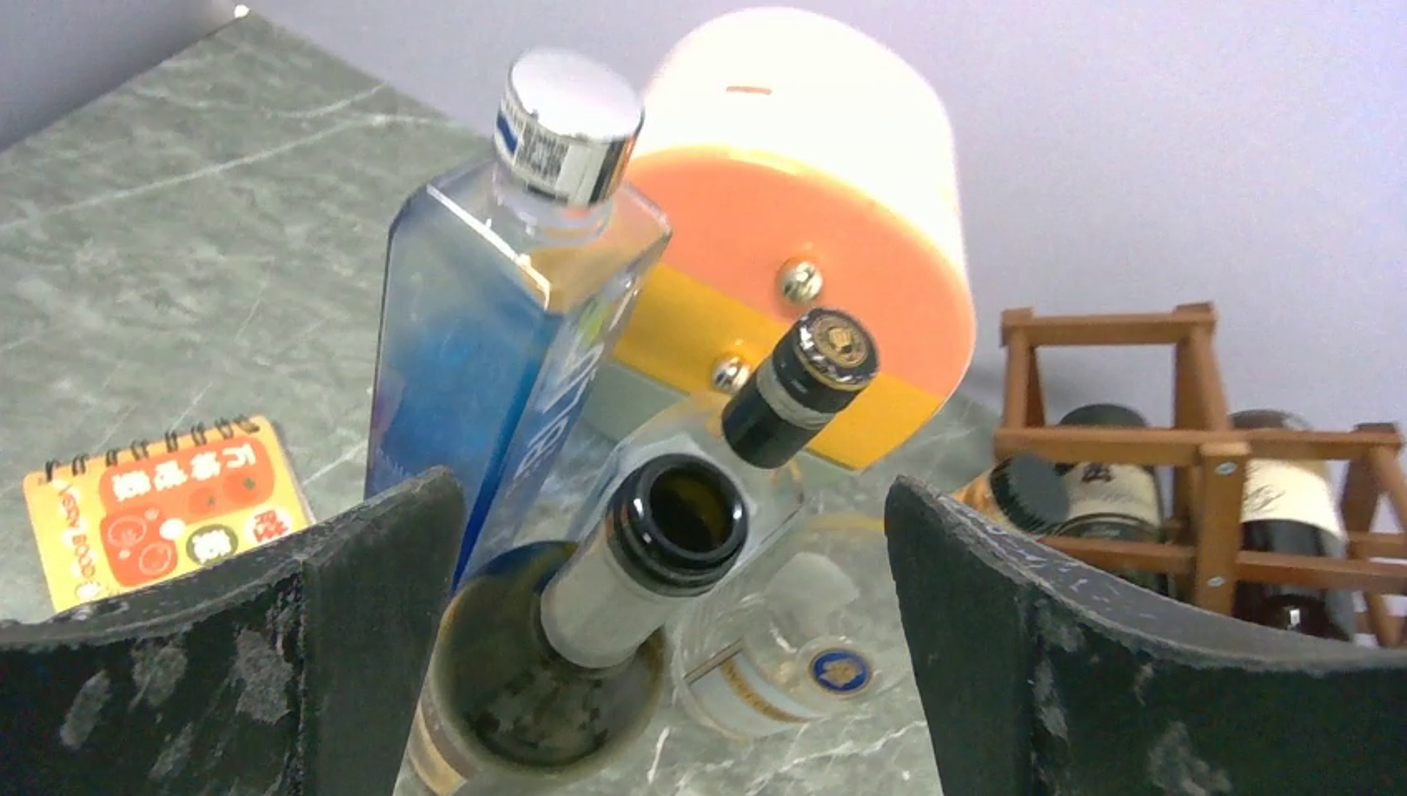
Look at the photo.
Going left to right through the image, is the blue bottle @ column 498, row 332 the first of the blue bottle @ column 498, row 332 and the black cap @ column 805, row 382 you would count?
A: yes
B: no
A
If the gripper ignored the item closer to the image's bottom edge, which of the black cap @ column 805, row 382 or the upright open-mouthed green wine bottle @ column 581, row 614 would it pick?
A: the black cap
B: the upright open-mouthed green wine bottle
A
